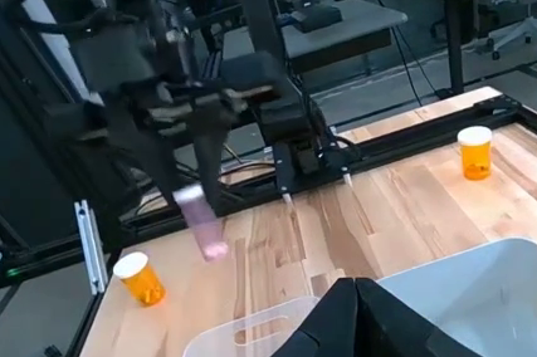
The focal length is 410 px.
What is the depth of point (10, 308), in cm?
228.6
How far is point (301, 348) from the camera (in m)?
0.066
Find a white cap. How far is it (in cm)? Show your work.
Location: (476, 136)
Opposite edges: (458, 135), (491, 135)
Size in pixels = 491 - 458 = 33 px
Real size: about 4.4 cm
Distance = focal length * real size / size in pixels = 410 * 4.4 / 33 = 54.7 cm
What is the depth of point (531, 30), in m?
3.441
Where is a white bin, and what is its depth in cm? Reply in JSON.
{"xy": [481, 292], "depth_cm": 39.9}
